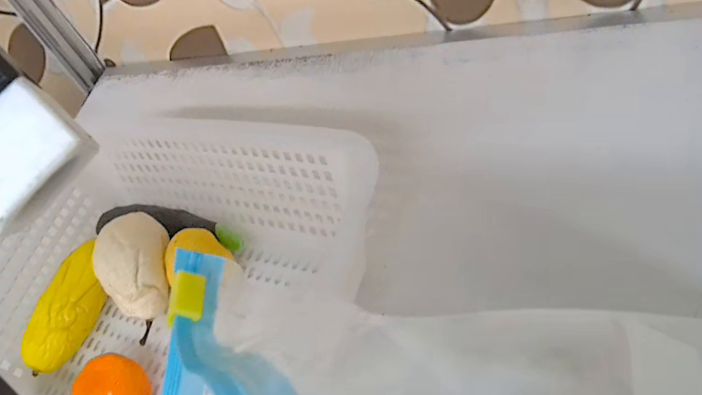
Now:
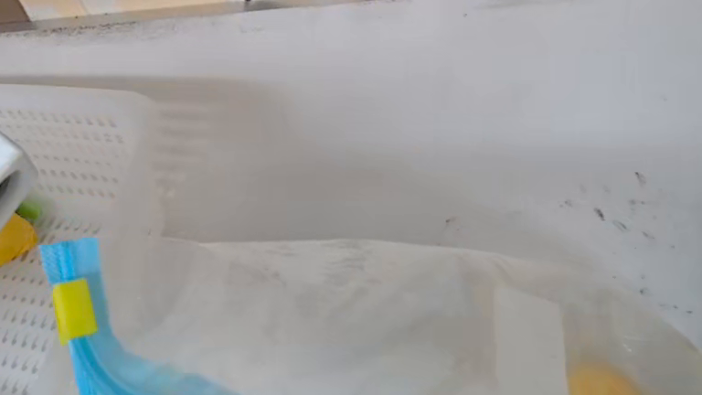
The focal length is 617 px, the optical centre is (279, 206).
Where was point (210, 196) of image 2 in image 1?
[414, 237]
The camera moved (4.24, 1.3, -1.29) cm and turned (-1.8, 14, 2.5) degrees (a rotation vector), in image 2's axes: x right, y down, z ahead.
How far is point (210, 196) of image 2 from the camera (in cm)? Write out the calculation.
Same point in image 1: (414, 237)
Lens distortion: small
With the camera's turn undone = (414, 237) rotated by (1.8, -14, -2.5) degrees = (262, 214)
Parallax in x = 262 - 210 = 52 px
Pixels from centre = 262 - 279 = -17 px
Depth = (focal length * move right - pixels from centre * move ahead) / parallax = (617 * 4.24 - (-17) * (-1.29)) / 52 = (2616.08 - 21.93) / 52 = 2594.15 / 52 = 49.9 cm
